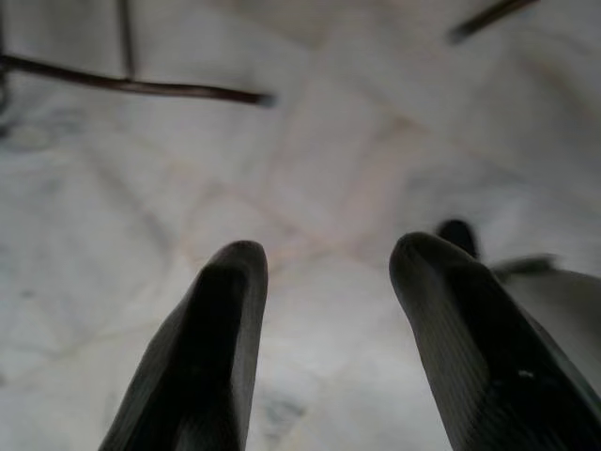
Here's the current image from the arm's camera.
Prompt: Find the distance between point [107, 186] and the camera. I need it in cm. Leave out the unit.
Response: 82.3

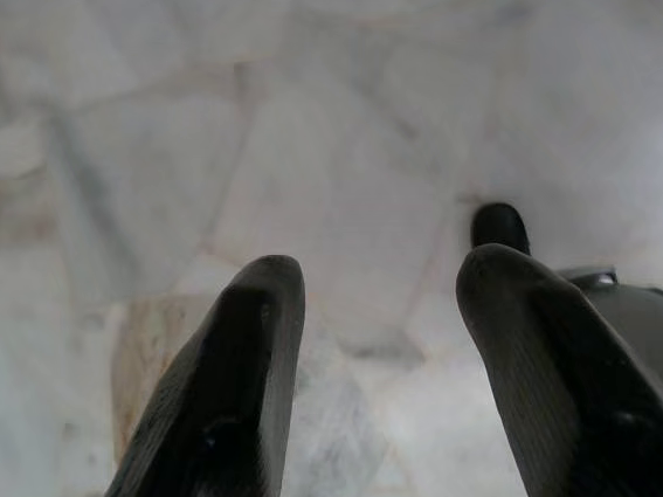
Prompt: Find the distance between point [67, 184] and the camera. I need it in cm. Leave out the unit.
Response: 84.5

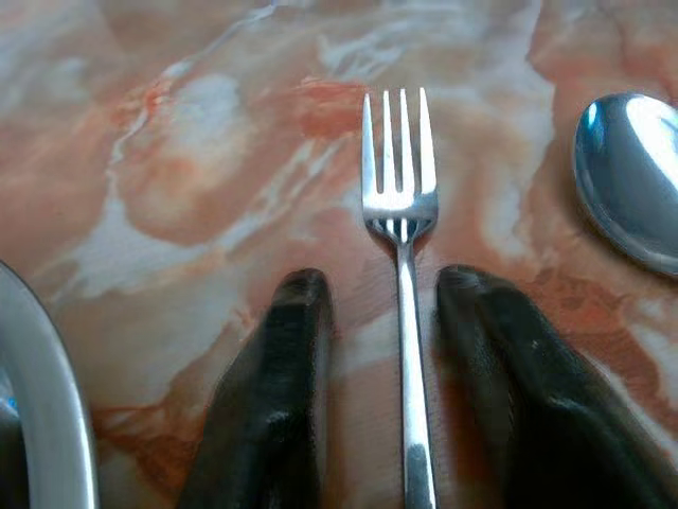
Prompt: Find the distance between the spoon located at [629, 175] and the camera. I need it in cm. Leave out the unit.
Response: 11.3

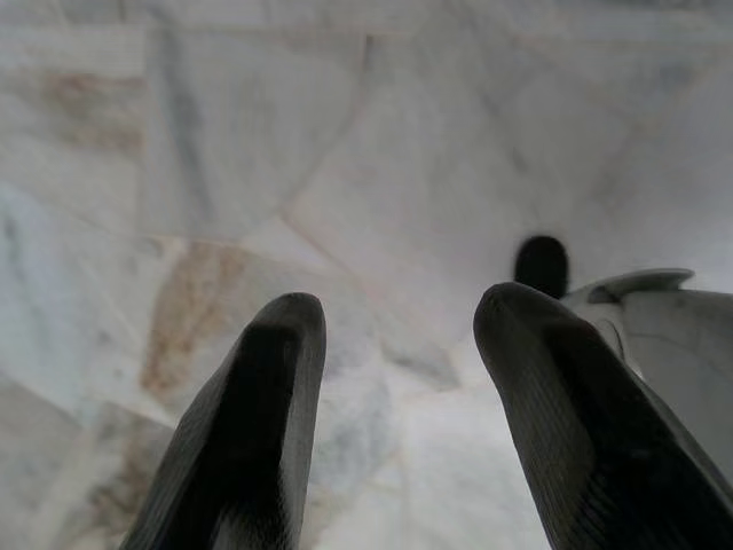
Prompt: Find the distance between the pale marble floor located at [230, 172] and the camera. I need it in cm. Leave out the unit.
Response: 72.7

